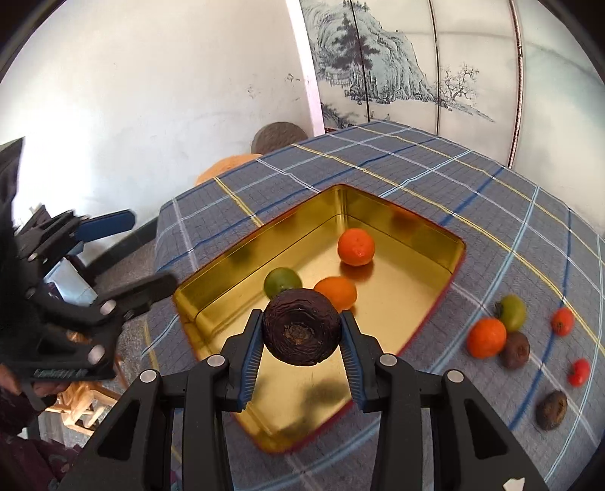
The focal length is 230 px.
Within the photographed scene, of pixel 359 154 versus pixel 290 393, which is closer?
pixel 290 393

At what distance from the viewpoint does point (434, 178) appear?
0.351 m

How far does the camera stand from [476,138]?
671 mm

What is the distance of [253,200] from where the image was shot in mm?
385

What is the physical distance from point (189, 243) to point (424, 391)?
0.353 m

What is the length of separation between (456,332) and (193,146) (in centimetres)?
170.3

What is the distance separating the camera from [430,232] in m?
0.210

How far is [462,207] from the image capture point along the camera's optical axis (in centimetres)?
28.7

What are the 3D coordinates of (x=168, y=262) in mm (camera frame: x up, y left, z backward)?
(-7, 199, -310)

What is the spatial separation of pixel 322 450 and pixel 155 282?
0.163 meters

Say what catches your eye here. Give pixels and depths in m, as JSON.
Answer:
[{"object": "dark fruit", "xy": [301, 331], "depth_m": 0.105}, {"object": "tin", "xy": [393, 216], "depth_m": 0.242}]

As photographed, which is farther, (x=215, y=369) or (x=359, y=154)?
(x=359, y=154)

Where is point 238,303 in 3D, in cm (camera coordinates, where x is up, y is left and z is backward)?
(-4.9, 6.7, -23.8)

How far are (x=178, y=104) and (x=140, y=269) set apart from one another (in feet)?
3.715

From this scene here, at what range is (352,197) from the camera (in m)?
0.274

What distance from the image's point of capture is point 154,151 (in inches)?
48.10

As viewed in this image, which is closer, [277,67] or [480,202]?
[480,202]

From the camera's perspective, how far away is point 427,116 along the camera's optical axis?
0.901 metres
